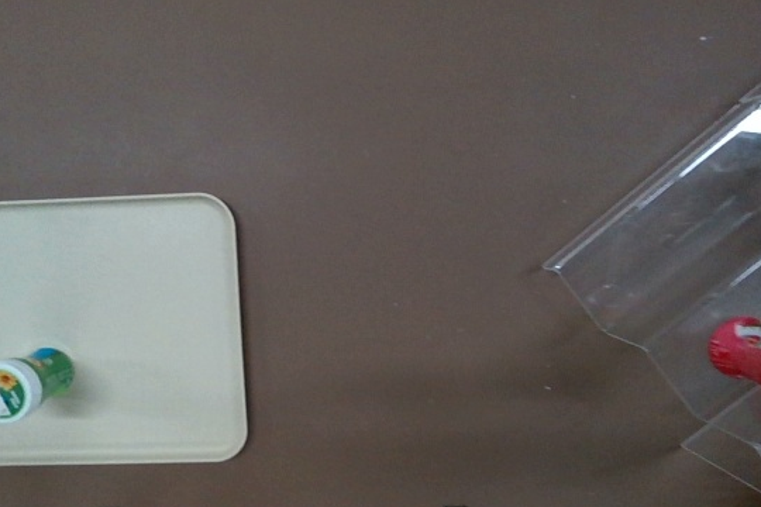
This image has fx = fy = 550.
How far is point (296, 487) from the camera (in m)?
0.565
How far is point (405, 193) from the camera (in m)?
0.517
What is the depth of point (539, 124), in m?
0.504
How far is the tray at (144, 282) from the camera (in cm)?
56.3
